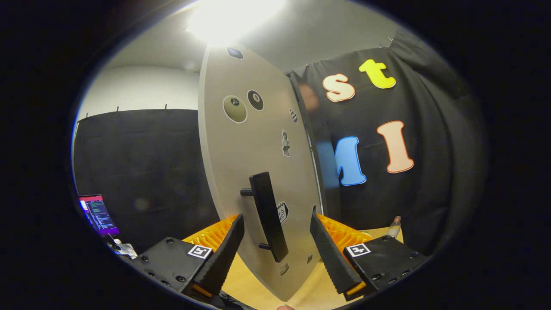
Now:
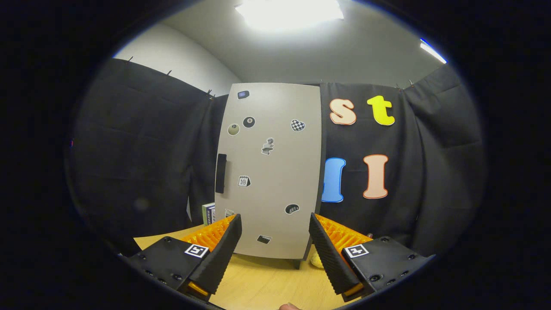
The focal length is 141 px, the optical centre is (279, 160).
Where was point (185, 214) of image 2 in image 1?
hidden
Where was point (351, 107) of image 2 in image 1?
[345, 80]
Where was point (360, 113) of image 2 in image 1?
[356, 83]
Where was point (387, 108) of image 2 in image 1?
[382, 70]
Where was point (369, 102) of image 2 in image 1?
[362, 69]
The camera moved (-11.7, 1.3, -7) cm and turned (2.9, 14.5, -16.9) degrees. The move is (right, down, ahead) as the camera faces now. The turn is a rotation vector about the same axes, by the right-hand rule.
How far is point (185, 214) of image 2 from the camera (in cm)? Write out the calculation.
Same point in image 1: hidden, so can't triangulate
Estimated depth ~ 93.8 cm
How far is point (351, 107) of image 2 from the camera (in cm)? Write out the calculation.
Same point in image 1: (345, 80)
Lens distortion: too large to triangulate
Estimated depth ~ 74.0 cm
